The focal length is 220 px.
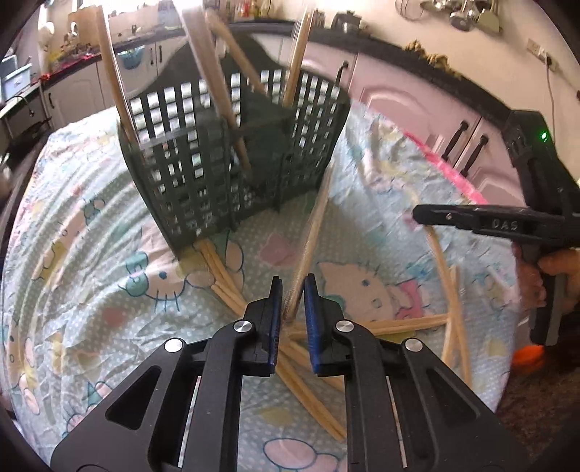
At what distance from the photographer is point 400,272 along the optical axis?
0.631 feet

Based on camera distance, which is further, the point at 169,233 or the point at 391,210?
the point at 391,210

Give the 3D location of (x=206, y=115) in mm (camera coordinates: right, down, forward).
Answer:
(-68, -94, 155)

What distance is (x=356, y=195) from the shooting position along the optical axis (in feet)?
0.815

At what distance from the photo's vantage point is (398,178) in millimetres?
287

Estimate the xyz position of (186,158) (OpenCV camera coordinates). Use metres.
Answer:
(-0.063, -0.045, 0.120)

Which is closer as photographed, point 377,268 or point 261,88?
point 261,88

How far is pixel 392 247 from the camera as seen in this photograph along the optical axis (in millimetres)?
209

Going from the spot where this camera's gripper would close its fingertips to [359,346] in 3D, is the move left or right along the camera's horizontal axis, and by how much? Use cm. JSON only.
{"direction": "right", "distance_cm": 2.3}

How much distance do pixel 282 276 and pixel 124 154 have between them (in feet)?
0.466

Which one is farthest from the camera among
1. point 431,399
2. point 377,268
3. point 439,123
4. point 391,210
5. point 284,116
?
point 439,123

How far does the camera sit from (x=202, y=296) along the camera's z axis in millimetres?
156

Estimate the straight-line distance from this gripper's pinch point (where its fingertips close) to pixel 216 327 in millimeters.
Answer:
64

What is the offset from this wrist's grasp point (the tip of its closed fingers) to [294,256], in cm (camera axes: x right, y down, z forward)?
(0.4, -1.4, 5.9)

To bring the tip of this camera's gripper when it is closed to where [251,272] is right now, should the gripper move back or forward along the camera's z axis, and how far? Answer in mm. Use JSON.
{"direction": "forward", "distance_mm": 45}

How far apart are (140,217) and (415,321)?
0.278 metres

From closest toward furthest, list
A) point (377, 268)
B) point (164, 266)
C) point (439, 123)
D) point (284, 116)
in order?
1. point (284, 116)
2. point (164, 266)
3. point (377, 268)
4. point (439, 123)

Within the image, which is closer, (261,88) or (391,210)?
(261,88)

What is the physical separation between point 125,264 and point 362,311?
209 millimetres

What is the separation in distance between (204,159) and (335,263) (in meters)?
0.134

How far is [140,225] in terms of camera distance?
0.187 meters

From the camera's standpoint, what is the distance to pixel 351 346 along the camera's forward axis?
0.064m

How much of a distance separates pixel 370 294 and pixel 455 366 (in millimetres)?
118

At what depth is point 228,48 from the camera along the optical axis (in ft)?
0.416

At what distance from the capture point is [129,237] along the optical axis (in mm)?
176

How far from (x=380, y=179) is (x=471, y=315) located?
20.7 centimetres

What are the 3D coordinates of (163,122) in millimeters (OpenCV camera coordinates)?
(-105, -91, 148)
